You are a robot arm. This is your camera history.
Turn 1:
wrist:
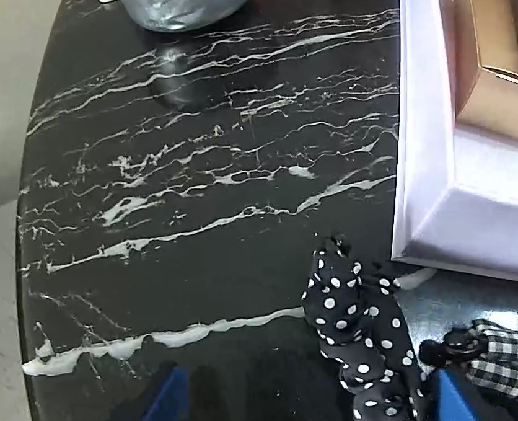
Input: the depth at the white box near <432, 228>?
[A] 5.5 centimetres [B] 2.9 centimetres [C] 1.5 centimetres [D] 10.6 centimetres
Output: D
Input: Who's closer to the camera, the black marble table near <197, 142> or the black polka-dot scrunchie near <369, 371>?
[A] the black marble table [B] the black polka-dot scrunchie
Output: B
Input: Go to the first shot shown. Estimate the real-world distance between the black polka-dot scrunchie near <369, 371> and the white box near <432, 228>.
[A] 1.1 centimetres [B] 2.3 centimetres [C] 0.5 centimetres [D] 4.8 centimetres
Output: D
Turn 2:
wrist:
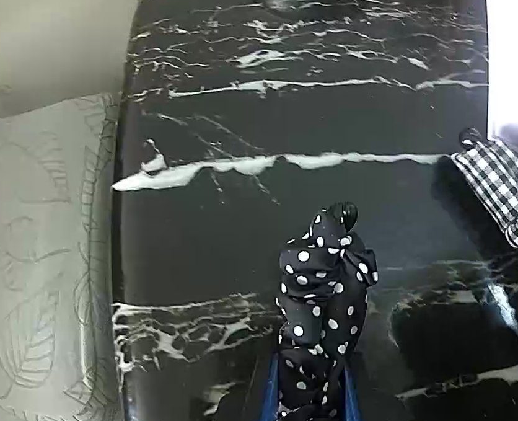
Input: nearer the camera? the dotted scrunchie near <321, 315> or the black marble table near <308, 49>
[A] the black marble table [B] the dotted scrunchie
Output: B
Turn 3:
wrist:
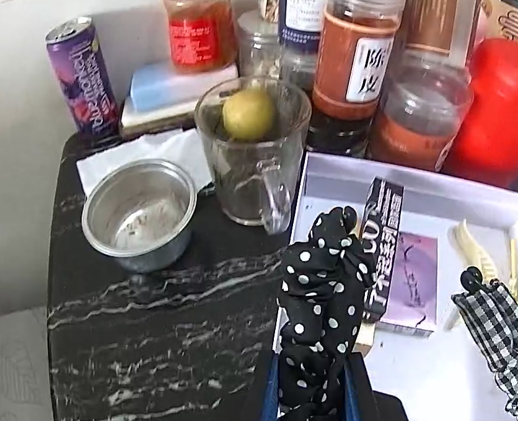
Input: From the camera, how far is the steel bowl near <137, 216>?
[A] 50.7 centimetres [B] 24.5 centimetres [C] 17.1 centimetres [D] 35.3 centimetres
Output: D
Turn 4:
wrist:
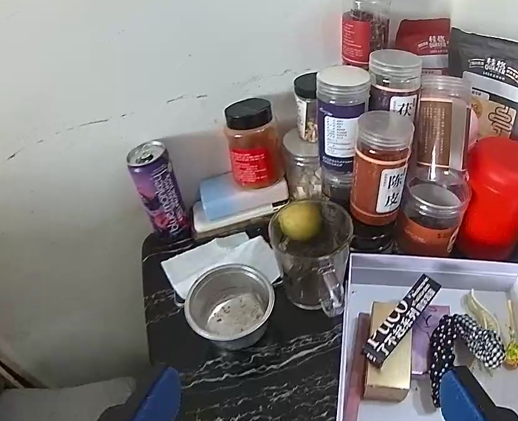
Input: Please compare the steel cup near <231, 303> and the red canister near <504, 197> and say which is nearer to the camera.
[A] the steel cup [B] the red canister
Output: B
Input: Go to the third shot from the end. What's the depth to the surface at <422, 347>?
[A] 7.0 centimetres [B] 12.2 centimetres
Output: B
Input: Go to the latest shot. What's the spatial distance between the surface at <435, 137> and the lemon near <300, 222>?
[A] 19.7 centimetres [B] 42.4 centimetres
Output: A
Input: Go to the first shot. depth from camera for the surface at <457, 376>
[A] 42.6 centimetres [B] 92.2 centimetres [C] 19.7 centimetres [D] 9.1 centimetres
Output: D
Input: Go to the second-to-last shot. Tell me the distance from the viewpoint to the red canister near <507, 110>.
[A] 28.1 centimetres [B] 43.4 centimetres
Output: A
